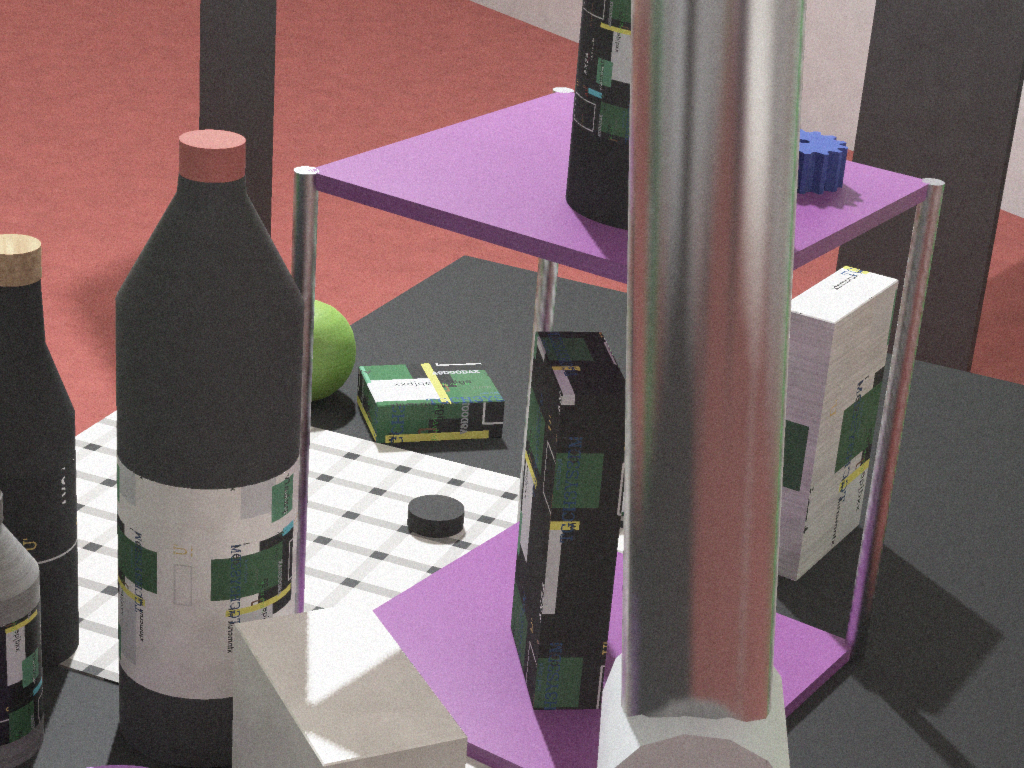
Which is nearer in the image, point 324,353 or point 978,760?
point 978,760

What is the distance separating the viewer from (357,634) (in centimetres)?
89.9

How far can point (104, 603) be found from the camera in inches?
43.15

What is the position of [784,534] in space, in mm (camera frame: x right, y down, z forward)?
(166, 92, 1176)

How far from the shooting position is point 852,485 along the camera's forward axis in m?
1.224

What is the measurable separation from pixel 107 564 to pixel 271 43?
1.453 m

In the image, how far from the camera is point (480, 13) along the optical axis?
5725 mm

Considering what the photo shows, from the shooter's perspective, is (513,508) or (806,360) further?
(513,508)

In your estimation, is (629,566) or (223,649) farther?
(223,649)

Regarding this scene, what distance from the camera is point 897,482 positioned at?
1323 millimetres

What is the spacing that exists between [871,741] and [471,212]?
0.368m

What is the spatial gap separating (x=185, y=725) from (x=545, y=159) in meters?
0.335

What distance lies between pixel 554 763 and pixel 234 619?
0.178m

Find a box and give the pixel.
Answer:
(831, 410)

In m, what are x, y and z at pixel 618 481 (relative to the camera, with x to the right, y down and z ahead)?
(0.053, 0.049, 0.963)

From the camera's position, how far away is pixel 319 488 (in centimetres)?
124.8

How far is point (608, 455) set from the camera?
0.956m

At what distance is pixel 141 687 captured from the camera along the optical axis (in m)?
0.951
